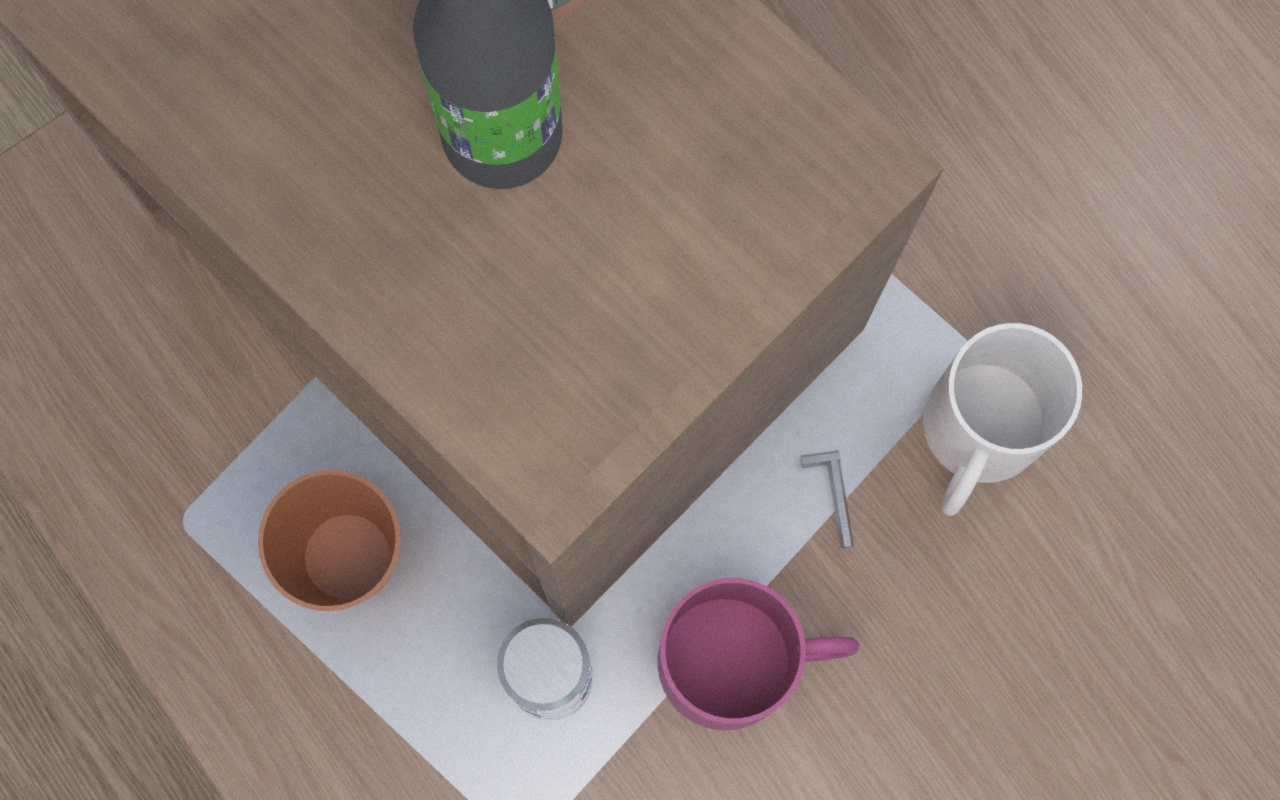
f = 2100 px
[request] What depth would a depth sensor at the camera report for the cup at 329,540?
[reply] 1.34 m.
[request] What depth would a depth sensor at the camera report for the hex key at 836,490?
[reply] 1.35 m.
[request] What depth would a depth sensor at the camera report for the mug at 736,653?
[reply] 1.33 m.
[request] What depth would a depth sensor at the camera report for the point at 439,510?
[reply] 1.35 m.
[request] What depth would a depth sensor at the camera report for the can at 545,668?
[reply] 1.20 m.
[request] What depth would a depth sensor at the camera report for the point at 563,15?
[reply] 1.04 m.
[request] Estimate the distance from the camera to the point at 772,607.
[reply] 1.28 m.
